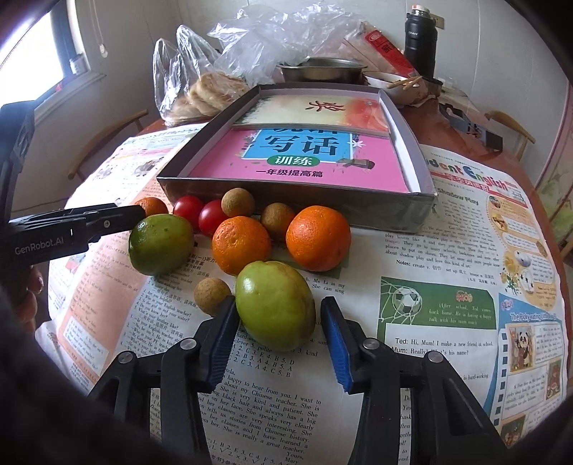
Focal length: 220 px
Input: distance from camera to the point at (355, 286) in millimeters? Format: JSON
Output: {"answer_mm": 133}
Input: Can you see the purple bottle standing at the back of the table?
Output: The bottle standing at the back is black, not purple.
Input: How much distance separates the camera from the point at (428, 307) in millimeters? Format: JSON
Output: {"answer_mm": 116}
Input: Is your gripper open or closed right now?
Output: Open, with its fingers apart.
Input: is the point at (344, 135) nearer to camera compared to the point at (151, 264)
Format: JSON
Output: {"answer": false}
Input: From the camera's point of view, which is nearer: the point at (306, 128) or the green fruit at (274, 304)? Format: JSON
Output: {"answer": "green fruit at (274, 304)"}
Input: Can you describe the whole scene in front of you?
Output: I see a table covered with printed sheets that look like newspaper, with green, orange and red round fruits and some small brown round items on it. Behind them is a shallow tray holding something with a pink printed cover and Chinese writing. Further back are clear plastic bags, a metal bowl and a bottle, with chairs around the table and a window on the left.
